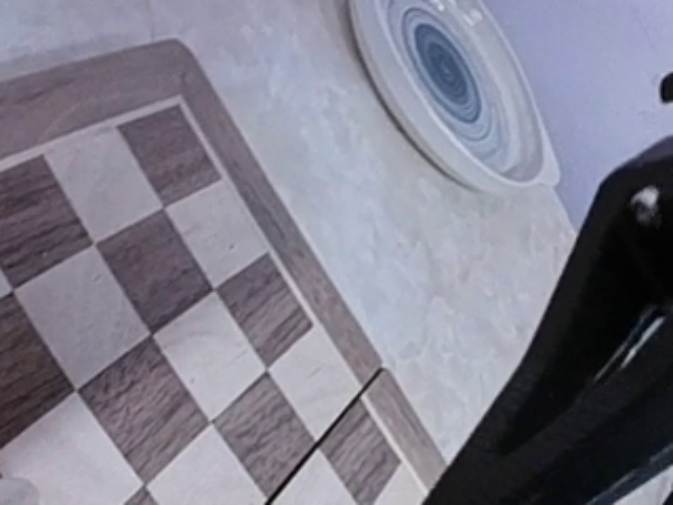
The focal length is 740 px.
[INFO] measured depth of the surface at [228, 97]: 311 mm
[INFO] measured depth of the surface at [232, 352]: 223 mm
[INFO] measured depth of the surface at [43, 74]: 209 mm
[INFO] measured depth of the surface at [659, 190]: 108 mm
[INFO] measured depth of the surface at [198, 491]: 193 mm
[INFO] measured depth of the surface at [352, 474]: 238 mm
